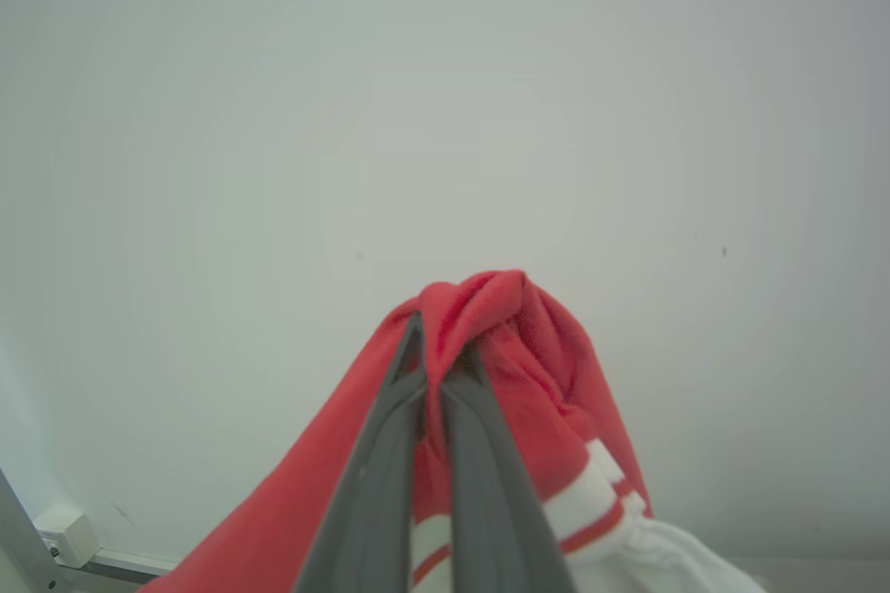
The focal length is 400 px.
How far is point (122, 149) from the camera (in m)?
0.486
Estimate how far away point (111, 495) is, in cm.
66.4
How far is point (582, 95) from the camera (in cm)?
37.8
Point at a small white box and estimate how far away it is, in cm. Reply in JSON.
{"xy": [62, 525], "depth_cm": 67.2}
